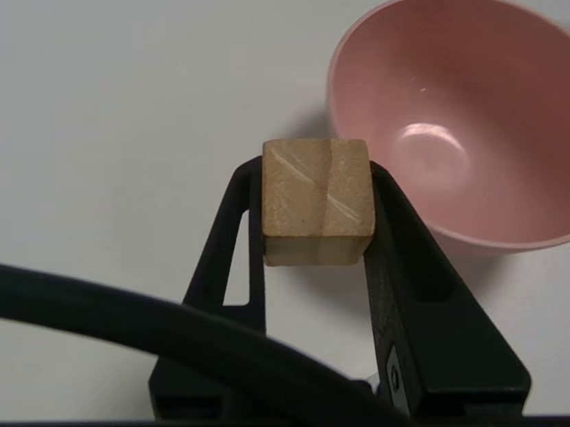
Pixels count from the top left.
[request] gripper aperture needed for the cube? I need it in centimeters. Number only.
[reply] 3.2
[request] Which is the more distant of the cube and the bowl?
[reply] bowl
